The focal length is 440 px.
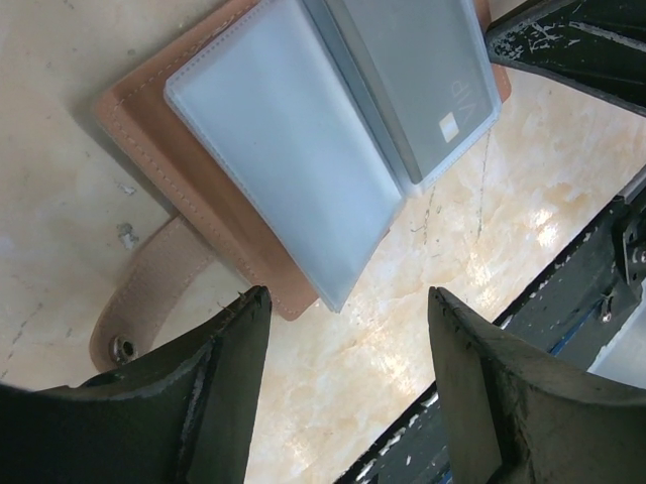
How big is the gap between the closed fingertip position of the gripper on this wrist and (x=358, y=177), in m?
0.05

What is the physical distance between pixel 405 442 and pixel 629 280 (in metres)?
0.23

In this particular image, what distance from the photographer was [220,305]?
0.544 ft

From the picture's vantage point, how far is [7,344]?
133mm

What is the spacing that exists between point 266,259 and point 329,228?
26 millimetres

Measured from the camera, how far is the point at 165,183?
0.456ft

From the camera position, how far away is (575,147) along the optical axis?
26.0cm

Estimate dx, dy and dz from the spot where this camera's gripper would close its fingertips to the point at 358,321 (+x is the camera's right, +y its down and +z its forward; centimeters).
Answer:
(0.8, 1.8, 5.5)

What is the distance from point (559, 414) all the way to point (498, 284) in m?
0.21

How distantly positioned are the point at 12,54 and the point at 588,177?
303 millimetres

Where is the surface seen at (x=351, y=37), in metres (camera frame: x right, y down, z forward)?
(0.010, -0.071, 0.150)

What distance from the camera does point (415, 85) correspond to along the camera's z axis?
0.548 feet

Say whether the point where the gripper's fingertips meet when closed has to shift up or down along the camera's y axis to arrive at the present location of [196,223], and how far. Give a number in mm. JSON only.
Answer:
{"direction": "up", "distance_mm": 26}

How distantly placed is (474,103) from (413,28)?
1.78 inches

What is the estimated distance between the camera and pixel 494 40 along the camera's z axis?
181 mm

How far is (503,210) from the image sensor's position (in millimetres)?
239

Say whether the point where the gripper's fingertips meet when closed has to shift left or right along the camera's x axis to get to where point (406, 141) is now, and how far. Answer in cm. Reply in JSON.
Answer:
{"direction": "right", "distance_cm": 2.5}

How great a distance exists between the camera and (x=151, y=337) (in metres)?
0.15

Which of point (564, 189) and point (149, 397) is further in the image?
point (564, 189)

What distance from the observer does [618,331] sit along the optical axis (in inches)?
13.68

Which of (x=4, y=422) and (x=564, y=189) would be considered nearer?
(x=4, y=422)

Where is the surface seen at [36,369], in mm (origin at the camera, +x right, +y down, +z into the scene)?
(-89, 40, 139)

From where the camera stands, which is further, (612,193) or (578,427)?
(612,193)

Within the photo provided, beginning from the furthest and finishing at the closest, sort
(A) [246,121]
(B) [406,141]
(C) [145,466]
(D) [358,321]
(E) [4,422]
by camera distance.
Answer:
1. (D) [358,321]
2. (B) [406,141]
3. (A) [246,121]
4. (C) [145,466]
5. (E) [4,422]

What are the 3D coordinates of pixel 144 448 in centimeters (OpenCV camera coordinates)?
(-2.4, 2.8, 6.0)

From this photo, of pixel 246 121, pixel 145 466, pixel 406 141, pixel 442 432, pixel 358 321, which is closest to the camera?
pixel 145 466

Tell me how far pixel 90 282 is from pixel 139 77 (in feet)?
0.21
